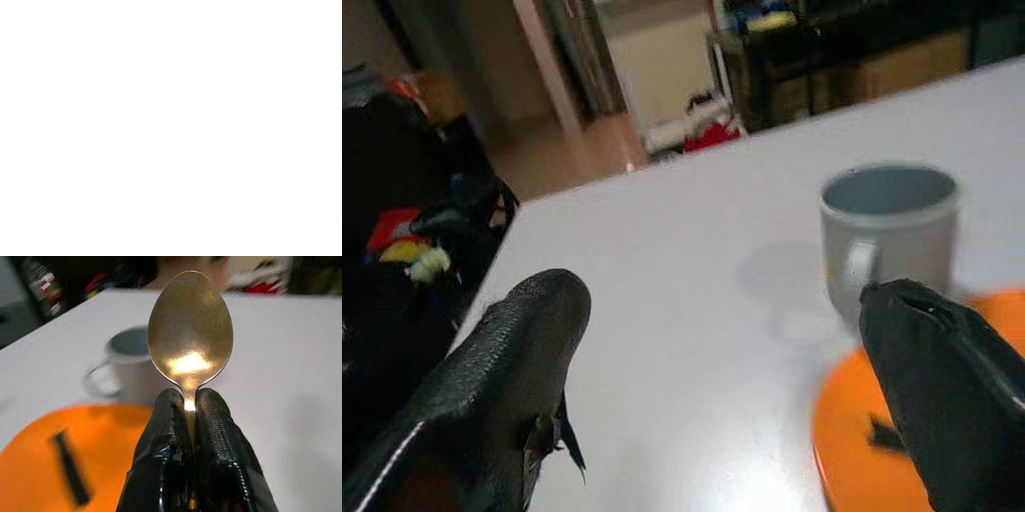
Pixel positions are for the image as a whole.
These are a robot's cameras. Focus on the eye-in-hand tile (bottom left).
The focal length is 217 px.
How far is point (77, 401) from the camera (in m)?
0.29
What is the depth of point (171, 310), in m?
0.12
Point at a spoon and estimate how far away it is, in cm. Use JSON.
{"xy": [190, 331], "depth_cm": 11.5}
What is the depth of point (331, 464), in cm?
19.7
